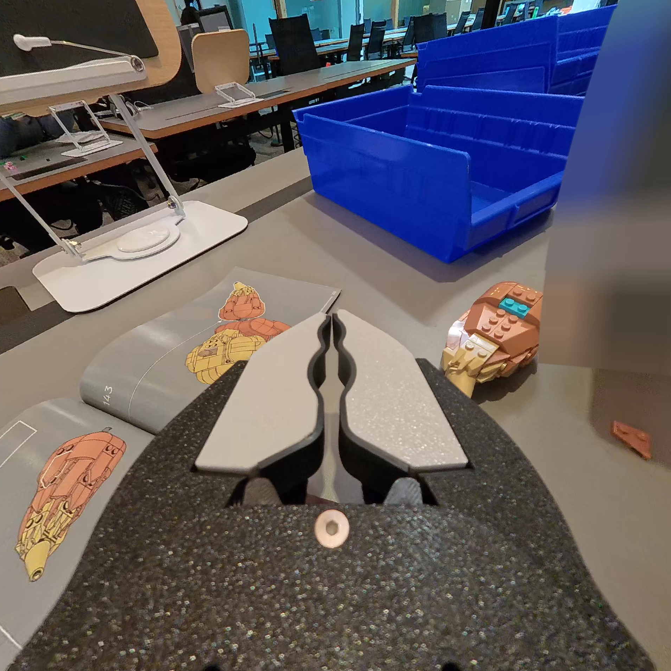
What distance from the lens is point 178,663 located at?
0.037 metres

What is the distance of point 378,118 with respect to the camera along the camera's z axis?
1.430 feet

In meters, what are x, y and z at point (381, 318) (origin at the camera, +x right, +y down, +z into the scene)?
(0.039, -0.014, 0.244)

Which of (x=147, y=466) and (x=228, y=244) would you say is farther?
(x=228, y=244)

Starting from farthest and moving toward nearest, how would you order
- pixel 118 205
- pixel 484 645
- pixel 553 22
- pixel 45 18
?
1. pixel 118 205
2. pixel 553 22
3. pixel 45 18
4. pixel 484 645

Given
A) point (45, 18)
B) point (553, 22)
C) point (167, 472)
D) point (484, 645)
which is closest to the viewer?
point (484, 645)

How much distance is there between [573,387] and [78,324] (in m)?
0.414

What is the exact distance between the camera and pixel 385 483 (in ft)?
0.229

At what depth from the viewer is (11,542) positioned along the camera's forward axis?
0.432ft

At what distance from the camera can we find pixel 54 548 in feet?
0.421

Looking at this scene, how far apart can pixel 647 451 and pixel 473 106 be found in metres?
0.431

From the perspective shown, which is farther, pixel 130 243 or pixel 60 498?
pixel 130 243

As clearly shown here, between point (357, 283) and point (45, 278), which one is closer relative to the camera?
point (357, 283)

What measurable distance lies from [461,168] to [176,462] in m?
0.254

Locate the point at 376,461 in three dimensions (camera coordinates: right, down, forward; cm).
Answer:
(1.0, 3.0, 6.7)

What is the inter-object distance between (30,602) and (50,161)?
178.9 cm

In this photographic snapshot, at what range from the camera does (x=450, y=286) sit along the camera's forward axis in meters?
0.266

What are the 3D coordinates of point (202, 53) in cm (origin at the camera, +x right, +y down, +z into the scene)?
(-65.0, -137.8, 138.1)

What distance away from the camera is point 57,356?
0.243 metres

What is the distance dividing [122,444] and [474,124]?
1.696 ft

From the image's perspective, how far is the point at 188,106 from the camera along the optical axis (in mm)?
1636

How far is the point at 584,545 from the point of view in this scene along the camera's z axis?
13.3 centimetres
